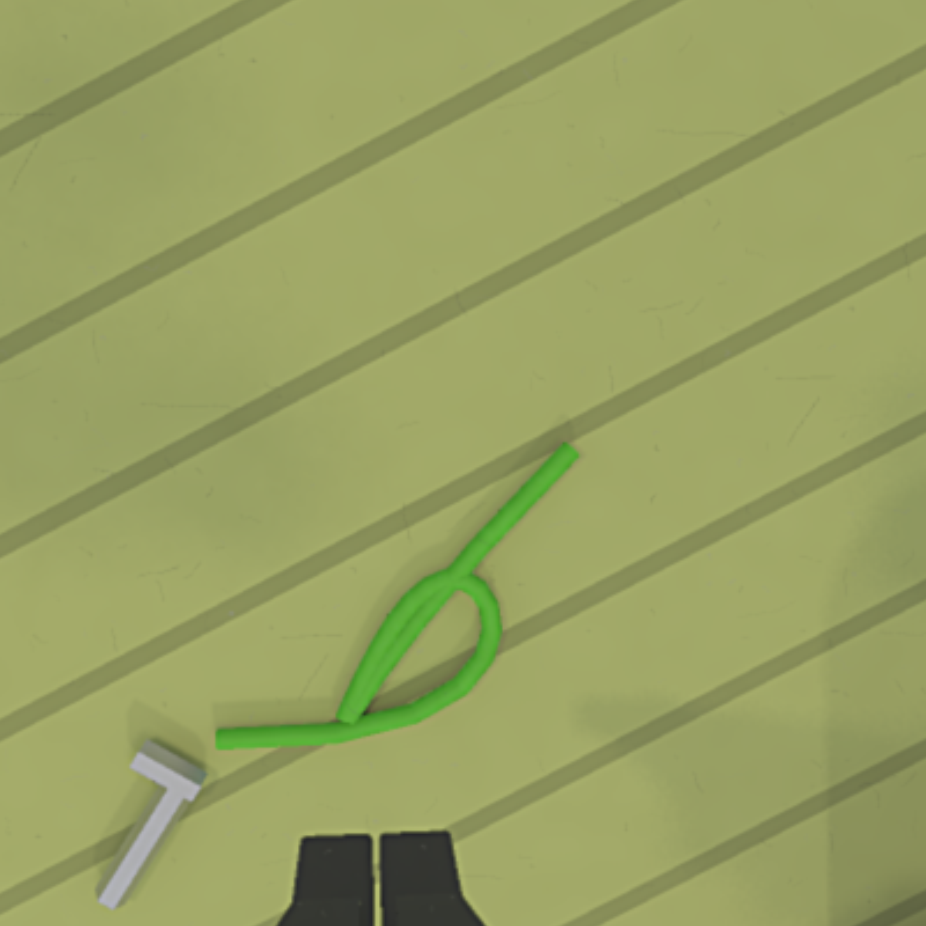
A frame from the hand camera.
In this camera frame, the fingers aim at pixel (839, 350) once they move up.
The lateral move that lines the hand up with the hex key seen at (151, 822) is 6 cm to the left.
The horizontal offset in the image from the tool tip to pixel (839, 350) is 13 cm to the right.
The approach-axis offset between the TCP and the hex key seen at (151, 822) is 11 cm.
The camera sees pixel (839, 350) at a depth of 24 cm.
